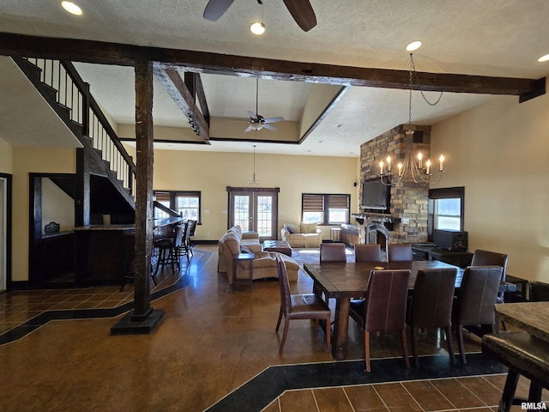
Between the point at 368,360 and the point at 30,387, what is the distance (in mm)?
2943

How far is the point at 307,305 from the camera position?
2588 millimetres

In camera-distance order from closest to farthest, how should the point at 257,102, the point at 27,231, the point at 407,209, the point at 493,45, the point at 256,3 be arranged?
1. the point at 256,3
2. the point at 493,45
3. the point at 27,231
4. the point at 407,209
5. the point at 257,102

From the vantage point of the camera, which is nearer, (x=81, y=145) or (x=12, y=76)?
(x=12, y=76)

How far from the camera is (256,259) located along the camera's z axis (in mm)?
4617

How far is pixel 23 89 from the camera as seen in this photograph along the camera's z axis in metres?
3.17

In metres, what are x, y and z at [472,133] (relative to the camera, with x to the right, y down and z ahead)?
(3.68, -1.35, 4.31)

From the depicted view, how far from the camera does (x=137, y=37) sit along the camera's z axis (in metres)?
2.65

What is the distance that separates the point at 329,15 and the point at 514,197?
3.88m

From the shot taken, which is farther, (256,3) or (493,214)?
(493,214)

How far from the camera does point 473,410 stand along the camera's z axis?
69.6 inches

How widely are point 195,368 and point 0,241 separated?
4.27 metres

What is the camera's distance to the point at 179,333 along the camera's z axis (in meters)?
2.77

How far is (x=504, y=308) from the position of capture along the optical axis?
1.32 metres

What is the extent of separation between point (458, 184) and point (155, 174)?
8.77m

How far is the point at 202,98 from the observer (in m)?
5.87

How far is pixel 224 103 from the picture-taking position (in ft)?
20.9

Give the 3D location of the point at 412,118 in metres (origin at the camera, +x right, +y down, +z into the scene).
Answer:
(2.88, -1.82, 4.86)

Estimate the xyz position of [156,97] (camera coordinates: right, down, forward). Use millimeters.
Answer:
(-2964, -2727, 5824)

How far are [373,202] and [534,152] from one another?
10.3 feet

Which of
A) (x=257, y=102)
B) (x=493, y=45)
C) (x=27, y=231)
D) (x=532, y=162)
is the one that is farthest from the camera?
(x=257, y=102)

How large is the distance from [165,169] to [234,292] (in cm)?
605

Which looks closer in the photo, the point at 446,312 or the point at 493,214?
the point at 446,312
